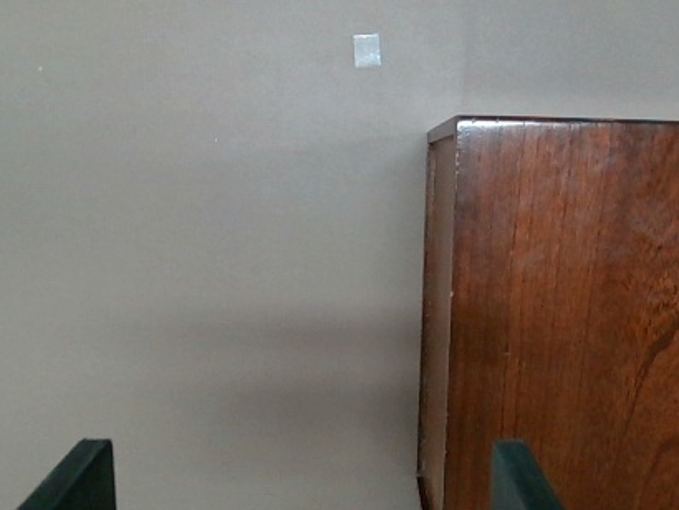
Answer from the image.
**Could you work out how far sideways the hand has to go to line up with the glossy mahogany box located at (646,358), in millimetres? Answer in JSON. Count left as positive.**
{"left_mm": -204}

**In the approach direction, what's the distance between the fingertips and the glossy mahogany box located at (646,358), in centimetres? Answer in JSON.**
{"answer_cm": 24.0}

